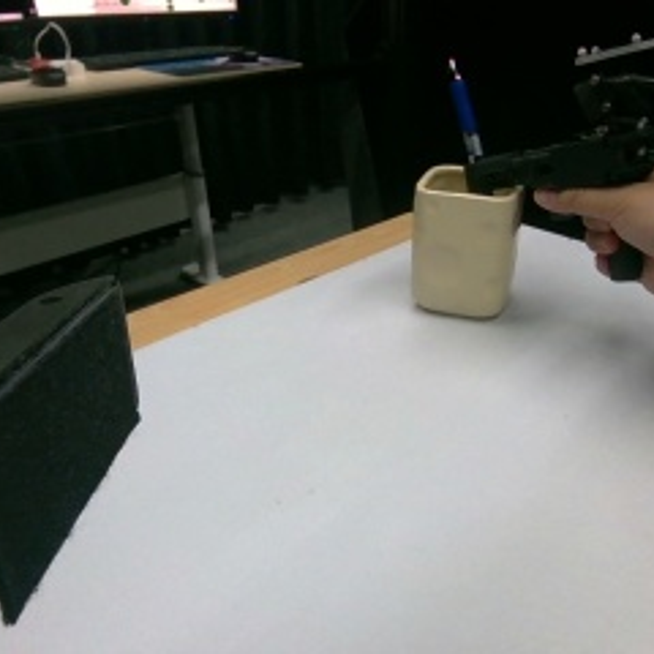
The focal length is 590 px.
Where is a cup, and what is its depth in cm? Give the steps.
Location: (467, 224)
Edges: (455, 315), (469, 193)
Apparent span = sqrt((469 - 455)^2 + (315 - 193)^2) = 123 px
Real span ≈ 10.3 cm
Distance from the camera = focal length * real span / apparent span = 590 * 10.3 / 123 = 49.4 cm
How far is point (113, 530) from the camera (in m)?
0.31
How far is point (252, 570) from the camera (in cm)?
28.7
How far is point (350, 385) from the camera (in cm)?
42.2
